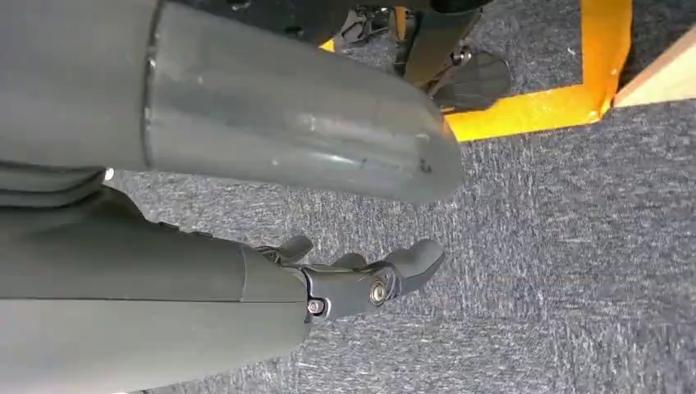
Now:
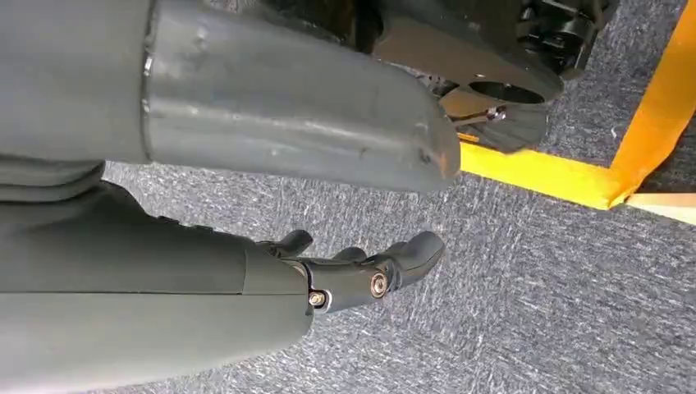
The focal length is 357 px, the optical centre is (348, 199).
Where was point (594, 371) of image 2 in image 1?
[666, 278]
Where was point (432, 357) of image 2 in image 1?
[501, 336]
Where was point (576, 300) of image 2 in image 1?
[614, 216]
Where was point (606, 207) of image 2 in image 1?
[597, 118]
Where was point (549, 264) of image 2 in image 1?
[571, 193]
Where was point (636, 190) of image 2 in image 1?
[616, 91]
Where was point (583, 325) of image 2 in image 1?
[632, 237]
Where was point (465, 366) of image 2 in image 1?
[539, 331]
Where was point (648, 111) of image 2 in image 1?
[592, 20]
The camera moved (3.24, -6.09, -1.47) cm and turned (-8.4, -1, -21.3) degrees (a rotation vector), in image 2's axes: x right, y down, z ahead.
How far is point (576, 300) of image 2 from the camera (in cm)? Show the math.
In image 1: (614, 216)
Lens distortion: small
With the camera's turn undone = (614, 216) rotated by (8.4, 1, 21.3) degrees = (604, 261)
Disparity in y = 261 - 300 = -39 px
Pixels from centre = 261 - 199 = 62 px
Depth = (focal length * move down - pixels from centre * move ahead) / disparity = (357 * (-6.09) - 62 * (-1.47)) / (-39) = (-2174.13 - (-91.14)) / (-39) = -2082.99 / (-39) = 53.4 cm
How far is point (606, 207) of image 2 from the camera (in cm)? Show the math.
In image 1: (597, 118)
Lens distortion: small
With the camera's turn undone = (597, 118) rotated by (8.4, 1, 21.3) degrees = (635, 164)
Disparity in y = 164 - 207 = -43 px
Pixels from centre = 164 - 199 = -35 px
Depth = (focal length * move down - pixels from centre * move ahead) / disparity = (357 * (-6.09) - (-35) * (-1.47)) / (-43) = (-2174.13 - 51.45) / (-43) = -2225.58 / (-43) = 51.8 cm
